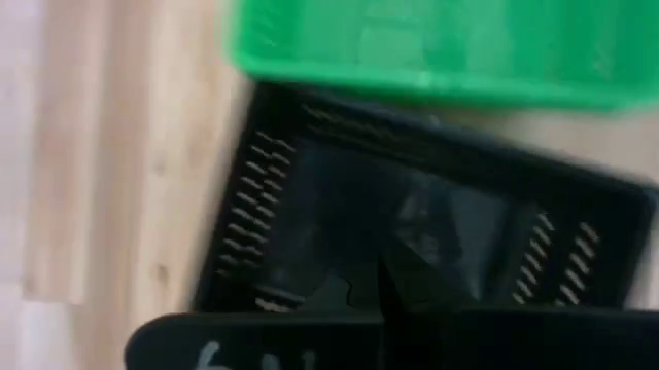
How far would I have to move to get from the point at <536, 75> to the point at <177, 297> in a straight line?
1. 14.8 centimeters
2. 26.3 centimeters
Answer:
2
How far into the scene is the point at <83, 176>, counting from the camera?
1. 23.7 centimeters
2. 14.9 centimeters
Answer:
1
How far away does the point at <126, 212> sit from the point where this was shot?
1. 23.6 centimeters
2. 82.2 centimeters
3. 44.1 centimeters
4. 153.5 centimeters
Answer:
1
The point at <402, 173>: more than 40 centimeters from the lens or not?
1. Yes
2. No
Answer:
2
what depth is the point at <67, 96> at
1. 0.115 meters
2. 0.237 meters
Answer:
2
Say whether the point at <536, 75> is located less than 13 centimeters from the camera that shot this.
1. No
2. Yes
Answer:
1
